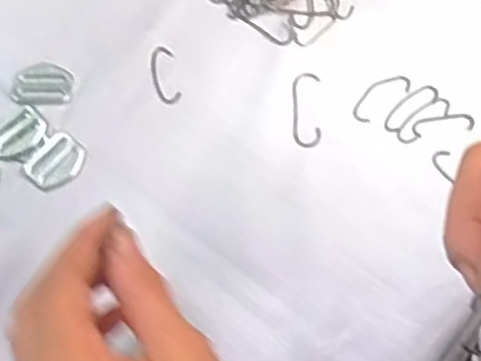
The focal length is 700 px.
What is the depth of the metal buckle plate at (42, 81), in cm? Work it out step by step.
Edge pixels: (12, 84), (74, 83)
Actual span ~ 3.6 cm
Span in the image = sqrt((74 - 12)**2 + (84 - 83)**2) = 62 px
Distance = focal length * actual span / span in the image = 700 * 3.6 / 62 = 40.6 cm
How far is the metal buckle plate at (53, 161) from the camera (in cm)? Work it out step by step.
Edge pixels: (77, 140), (35, 186)
Actual span ~ 3.4 cm
Span in the image = sqrt((77 - 35)**2 + (186 - 140)**2) = 62 px
Distance = focal length * actual span / span in the image = 700 * 3.4 / 62 = 38.4 cm
